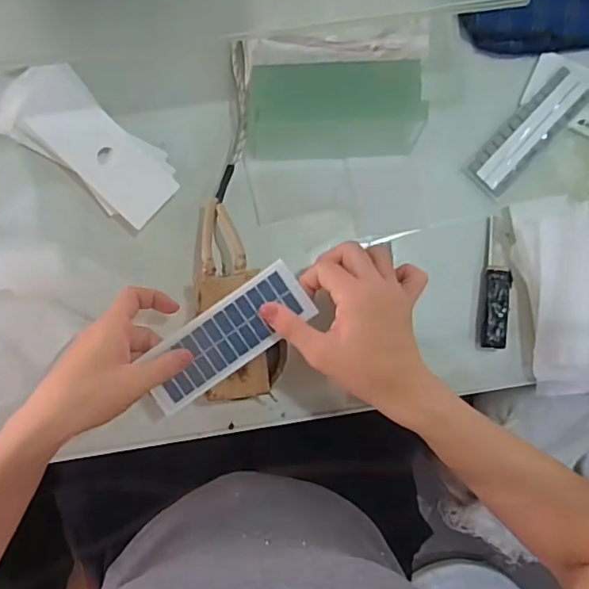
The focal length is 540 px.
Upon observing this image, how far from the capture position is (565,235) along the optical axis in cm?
49.8

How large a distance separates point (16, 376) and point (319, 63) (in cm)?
35.7

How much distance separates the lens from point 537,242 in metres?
0.506

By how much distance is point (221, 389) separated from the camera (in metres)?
0.433

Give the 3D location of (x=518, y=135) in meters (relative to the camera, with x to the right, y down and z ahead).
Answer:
(0.194, -0.139, 0.531)

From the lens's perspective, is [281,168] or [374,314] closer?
[374,314]

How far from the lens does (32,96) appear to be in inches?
17.71

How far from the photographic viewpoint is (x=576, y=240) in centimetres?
49.7

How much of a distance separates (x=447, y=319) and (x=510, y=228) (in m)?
0.096

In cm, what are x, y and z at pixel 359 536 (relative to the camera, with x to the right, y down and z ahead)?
(5.2, 20.6, 45.6)

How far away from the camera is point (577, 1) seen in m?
0.548

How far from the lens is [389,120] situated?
1.591 feet

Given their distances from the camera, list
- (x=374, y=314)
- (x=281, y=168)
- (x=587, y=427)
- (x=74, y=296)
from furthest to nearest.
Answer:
(x=587, y=427)
(x=281, y=168)
(x=74, y=296)
(x=374, y=314)

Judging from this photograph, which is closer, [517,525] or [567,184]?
[517,525]

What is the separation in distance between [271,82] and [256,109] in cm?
2.4

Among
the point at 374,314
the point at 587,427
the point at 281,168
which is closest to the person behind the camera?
the point at 374,314

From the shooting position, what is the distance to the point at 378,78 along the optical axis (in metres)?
0.476

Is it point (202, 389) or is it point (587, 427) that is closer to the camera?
point (202, 389)

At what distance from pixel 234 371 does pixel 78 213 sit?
0.194 meters

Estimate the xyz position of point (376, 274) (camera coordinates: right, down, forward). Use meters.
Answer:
(0.059, -0.013, 0.424)

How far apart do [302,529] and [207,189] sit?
0.968ft

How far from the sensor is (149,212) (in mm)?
463

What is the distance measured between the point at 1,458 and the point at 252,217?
0.281 metres
